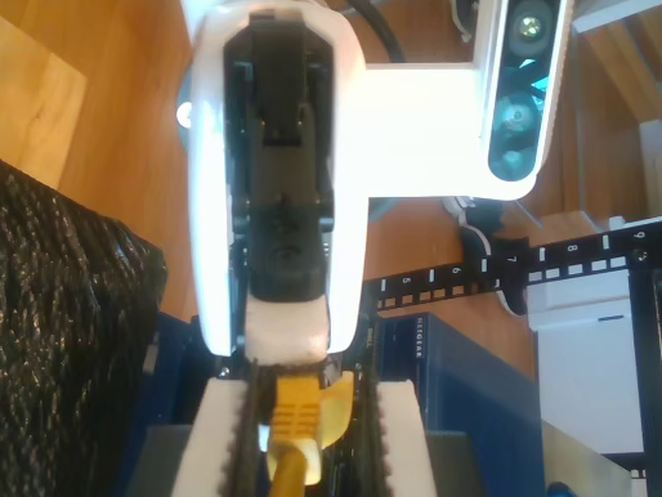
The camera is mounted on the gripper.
(1) Looking at this photo, is the numbered rack rail at (590,251) or pixel (575,395) farther from where the picture was taken?
Solution: pixel (575,395)
(2) Could you check which is nearer to the camera, pixel (649,121) or pixel (162,90)?
Solution: pixel (162,90)
(3) What is the depth value of pixel (86,66)? Use feet. A rough figure will do. Digits only.
Solution: 6
(4) Need to know the nearer one: pixel (642,116) or pixel (58,246).
Solution: pixel (58,246)
(5) I want to know how far pixel (37,384) is from the camera. Use feet. A rough figure will do. Digits only.
Solution: 2
(6) Between pixel (162,90) and the numbered rack rail at (590,251), how far is it? Use feet. A rough figure will do. Digits only.
Solution: 6
